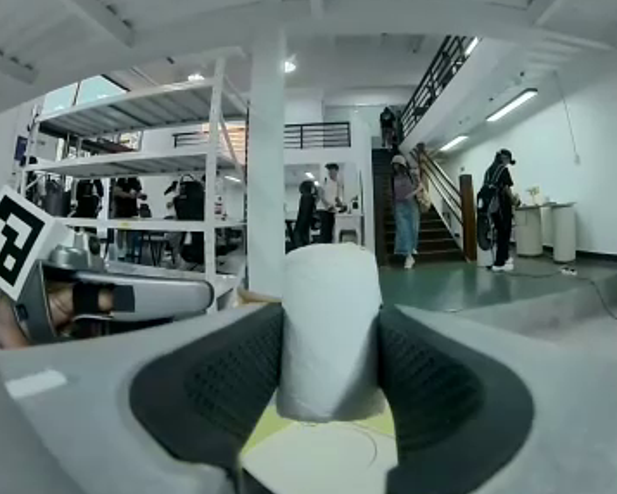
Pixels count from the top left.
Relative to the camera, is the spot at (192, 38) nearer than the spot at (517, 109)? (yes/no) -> yes
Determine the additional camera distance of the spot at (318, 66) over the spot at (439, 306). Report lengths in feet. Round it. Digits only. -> 12
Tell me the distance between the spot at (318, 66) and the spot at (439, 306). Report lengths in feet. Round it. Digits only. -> 21
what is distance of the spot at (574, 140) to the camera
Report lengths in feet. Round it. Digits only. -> 7
